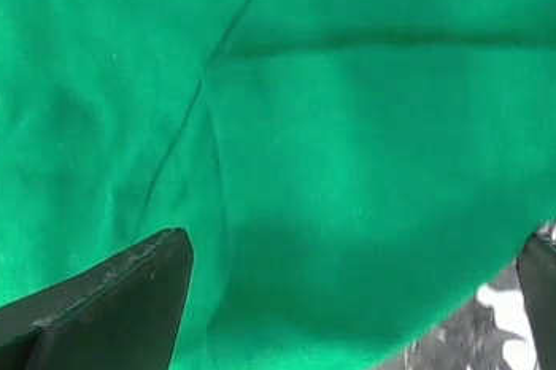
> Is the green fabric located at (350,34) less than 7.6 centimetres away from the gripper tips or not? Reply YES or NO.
YES
